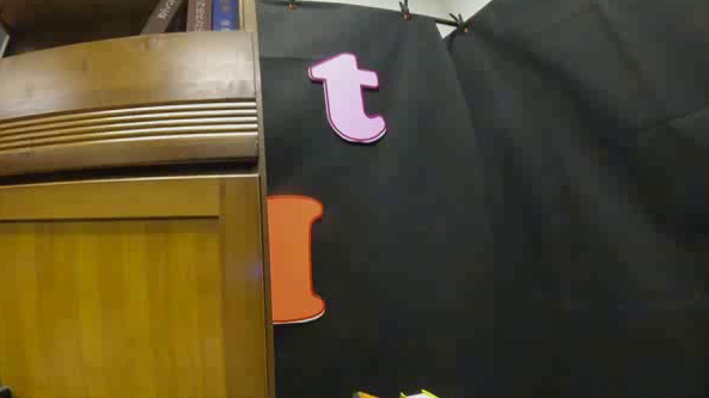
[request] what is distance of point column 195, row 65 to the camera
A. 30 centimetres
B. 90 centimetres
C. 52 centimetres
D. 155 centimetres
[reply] A. 30 centimetres
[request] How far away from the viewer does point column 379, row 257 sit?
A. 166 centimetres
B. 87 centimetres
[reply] B. 87 centimetres
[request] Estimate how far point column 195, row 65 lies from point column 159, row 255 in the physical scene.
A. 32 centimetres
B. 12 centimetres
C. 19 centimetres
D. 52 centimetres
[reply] C. 19 centimetres
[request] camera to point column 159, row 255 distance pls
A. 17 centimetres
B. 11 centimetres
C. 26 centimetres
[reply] C. 26 centimetres
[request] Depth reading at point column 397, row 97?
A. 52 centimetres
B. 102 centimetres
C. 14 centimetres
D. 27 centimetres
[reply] B. 102 centimetres
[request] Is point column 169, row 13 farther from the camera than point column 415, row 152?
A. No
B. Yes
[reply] A. No
